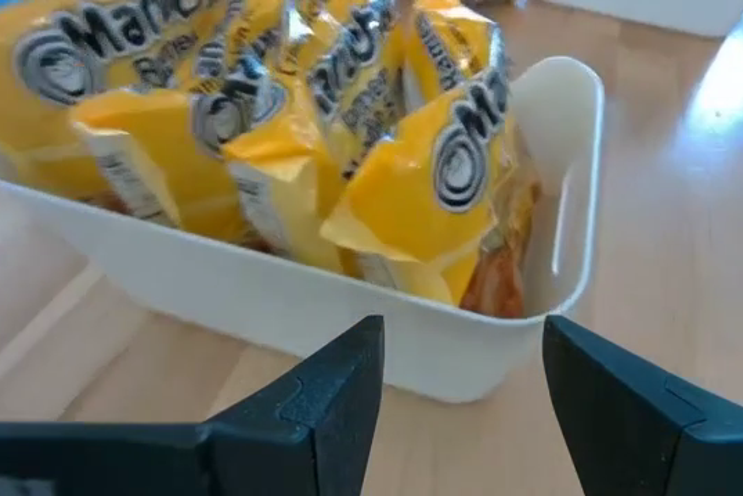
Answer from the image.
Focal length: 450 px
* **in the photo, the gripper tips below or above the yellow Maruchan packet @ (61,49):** Below
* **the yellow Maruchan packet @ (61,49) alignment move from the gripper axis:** 4.6 inches left, 2.7 inches up
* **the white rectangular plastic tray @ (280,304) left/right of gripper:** Left
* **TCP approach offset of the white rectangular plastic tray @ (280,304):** 1.3 inches
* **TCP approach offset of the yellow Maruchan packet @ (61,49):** 1.9 inches
